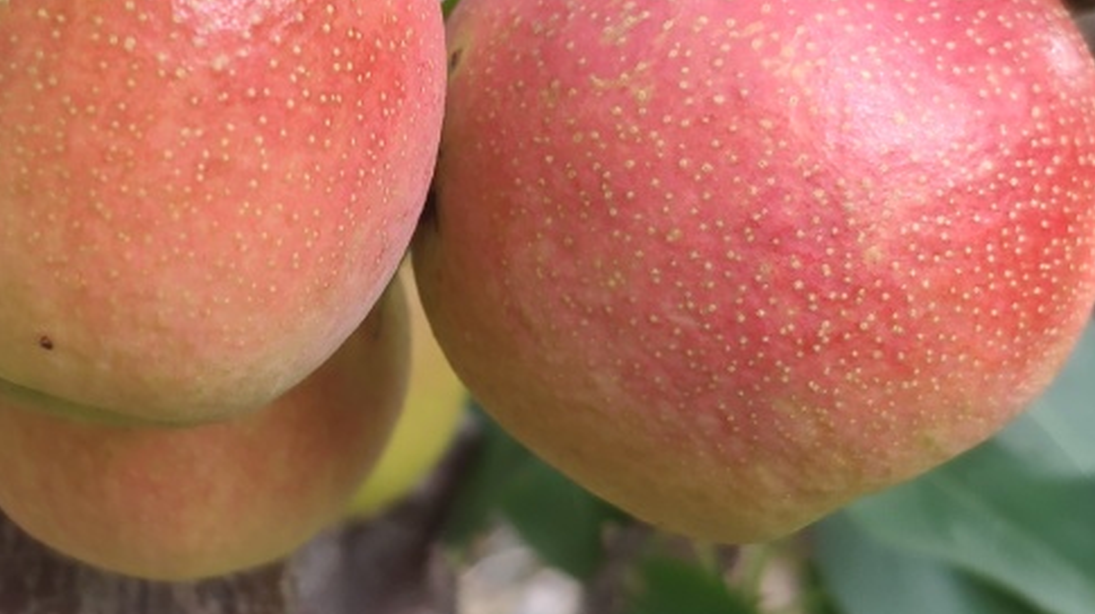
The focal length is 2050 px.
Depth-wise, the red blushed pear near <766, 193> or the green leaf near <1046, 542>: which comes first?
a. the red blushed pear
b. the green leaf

a. the red blushed pear

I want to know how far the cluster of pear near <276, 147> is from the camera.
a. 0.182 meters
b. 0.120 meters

a. 0.182 meters

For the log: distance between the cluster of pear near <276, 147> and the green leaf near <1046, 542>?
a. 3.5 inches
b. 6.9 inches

b. 6.9 inches

